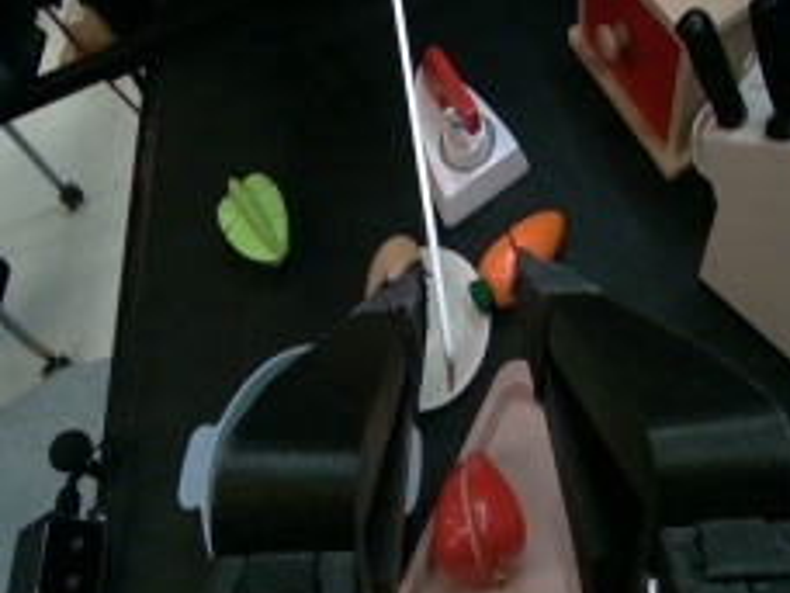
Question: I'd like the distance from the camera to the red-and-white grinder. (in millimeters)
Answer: 435 millimetres

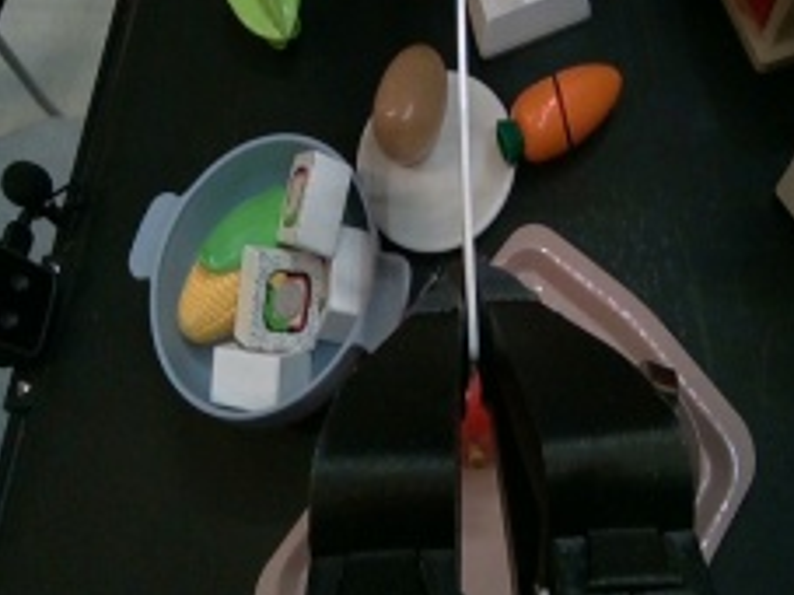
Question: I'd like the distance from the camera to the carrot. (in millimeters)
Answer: 319 millimetres

